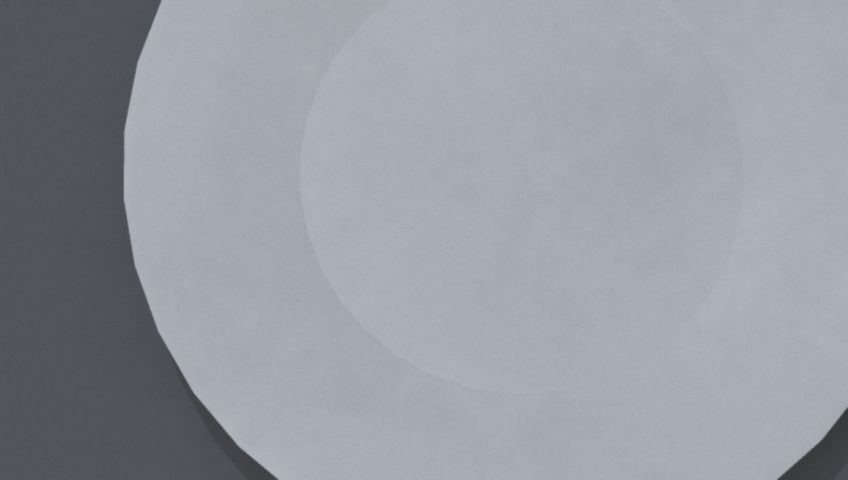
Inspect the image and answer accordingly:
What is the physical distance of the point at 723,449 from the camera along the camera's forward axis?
0.514 metres

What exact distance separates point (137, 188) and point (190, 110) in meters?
0.025

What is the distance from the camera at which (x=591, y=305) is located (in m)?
0.532

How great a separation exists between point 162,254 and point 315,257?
4.0 centimetres

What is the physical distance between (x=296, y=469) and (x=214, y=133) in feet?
0.291

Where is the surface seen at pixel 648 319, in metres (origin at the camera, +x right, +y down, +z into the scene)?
(0.057, 0.020, 0.532)

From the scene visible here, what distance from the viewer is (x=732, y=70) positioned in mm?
542

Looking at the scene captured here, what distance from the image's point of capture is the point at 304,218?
0.537 metres

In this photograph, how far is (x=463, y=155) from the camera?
53.9cm

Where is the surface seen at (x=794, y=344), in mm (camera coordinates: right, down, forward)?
(92, 26, 521)

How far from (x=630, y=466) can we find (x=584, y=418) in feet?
0.057

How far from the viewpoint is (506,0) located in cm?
54.7

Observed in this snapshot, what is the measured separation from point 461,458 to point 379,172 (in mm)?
77

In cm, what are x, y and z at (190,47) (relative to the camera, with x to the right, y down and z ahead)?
(-5.9, -4.9, 53.1)

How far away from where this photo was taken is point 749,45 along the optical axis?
1.772 ft

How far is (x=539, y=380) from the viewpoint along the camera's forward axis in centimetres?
52.9

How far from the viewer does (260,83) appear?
1.763 ft

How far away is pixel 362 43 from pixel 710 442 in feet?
0.448
